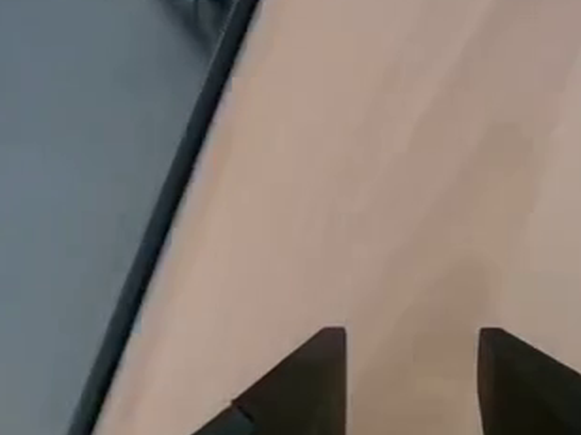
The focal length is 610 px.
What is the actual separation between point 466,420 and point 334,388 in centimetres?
10.1

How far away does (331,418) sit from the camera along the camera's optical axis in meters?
0.081

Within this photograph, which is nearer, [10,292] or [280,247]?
[280,247]

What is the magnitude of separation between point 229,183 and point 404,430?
0.092 metres

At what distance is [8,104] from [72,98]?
0.329 ft

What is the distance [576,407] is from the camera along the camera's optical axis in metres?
0.069

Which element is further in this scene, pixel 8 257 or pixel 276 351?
pixel 8 257

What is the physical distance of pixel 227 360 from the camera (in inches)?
7.34

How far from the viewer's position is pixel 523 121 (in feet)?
0.586

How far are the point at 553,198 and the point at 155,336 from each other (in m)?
0.127

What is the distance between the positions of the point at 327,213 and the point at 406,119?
0.038 meters

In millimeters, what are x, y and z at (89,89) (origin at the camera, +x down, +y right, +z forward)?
(-176, -275, 895)

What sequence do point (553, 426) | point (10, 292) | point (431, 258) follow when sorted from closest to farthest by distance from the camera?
point (553, 426)
point (431, 258)
point (10, 292)

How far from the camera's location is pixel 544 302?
0.551 ft

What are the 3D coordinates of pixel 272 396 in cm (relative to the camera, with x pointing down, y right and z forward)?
(2.3, -0.2, 7.7)

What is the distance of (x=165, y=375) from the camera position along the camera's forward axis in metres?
0.190

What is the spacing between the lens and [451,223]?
0.178 meters

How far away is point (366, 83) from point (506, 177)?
52 mm

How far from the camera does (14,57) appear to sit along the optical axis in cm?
93.9

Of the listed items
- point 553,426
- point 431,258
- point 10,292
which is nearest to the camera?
point 553,426

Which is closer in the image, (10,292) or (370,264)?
(370,264)

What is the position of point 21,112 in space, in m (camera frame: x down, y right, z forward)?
(-0.148, -0.377, 0.920)

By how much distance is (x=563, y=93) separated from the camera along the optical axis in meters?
0.177
